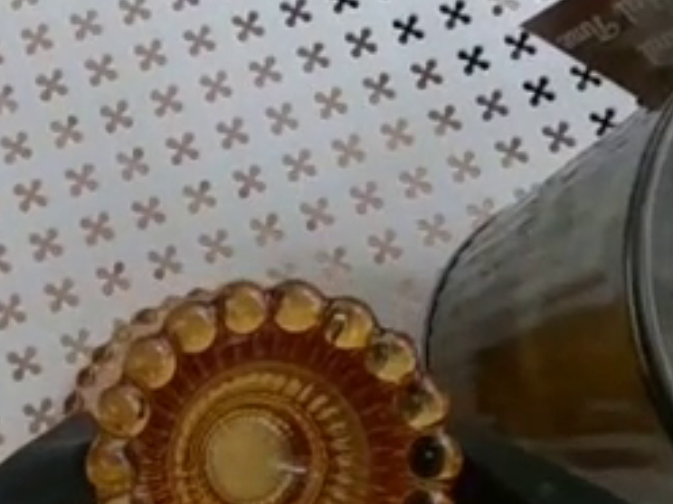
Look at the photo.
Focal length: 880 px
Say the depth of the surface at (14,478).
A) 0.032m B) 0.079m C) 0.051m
B)
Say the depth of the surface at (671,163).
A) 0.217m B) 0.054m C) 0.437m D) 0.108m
D)
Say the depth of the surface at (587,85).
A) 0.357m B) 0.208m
B)
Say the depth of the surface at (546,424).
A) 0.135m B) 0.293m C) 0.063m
A)
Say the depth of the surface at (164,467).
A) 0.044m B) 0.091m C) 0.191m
B)
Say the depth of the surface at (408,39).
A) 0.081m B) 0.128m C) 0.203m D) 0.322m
C)
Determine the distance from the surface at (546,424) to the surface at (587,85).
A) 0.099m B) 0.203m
A)
